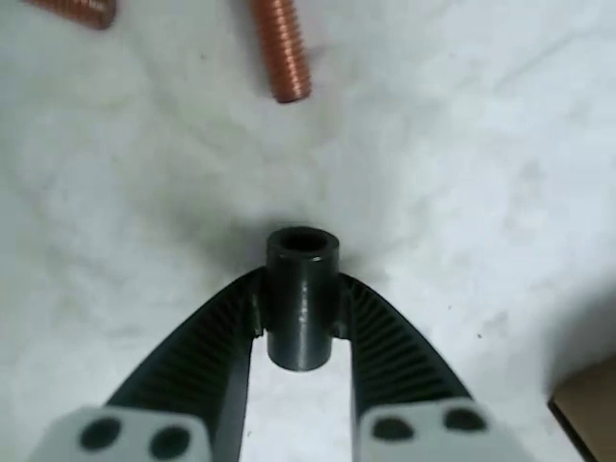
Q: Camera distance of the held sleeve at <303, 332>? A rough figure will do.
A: ~11 centimeters
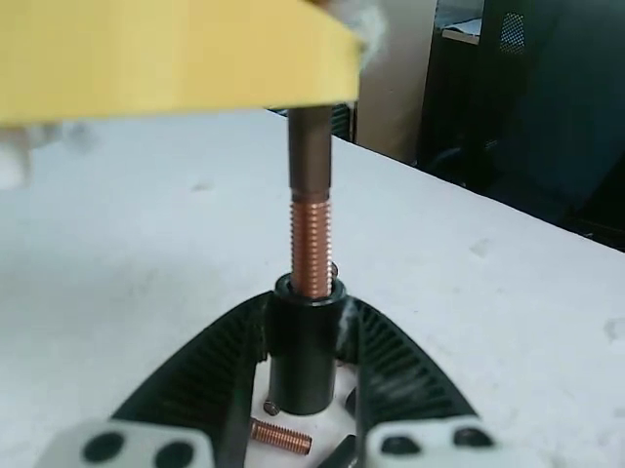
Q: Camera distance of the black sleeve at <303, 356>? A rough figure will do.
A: ~12 centimeters
